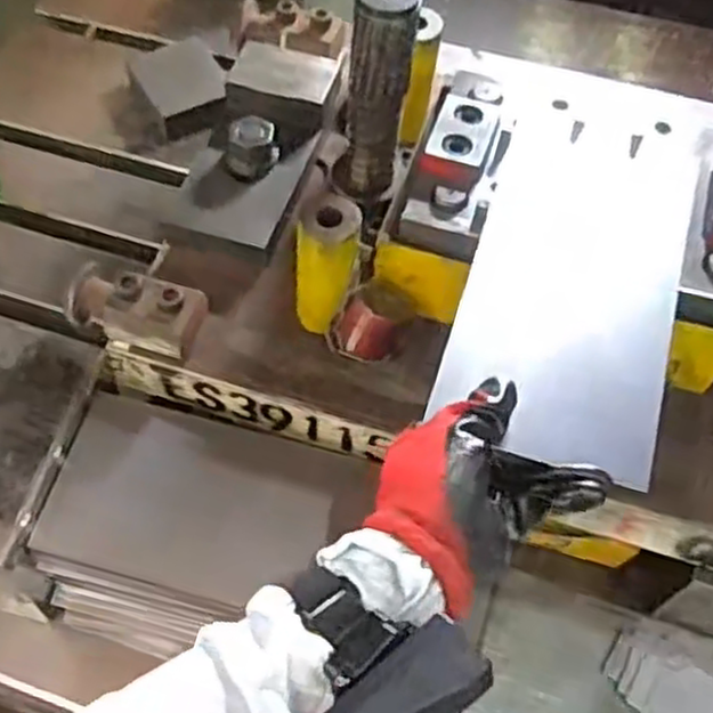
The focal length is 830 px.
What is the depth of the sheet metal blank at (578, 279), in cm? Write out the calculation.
Edges: (649, 128), (546, 461)
Actual span ≈ 21.1 cm
Span in the image = √((649 − 546)² + (461 − 128)²) = 349 px
Distance from the camera = focal length × actual span ÷ span in the image = 830 × 21.1 ÷ 349 = 50.2 cm
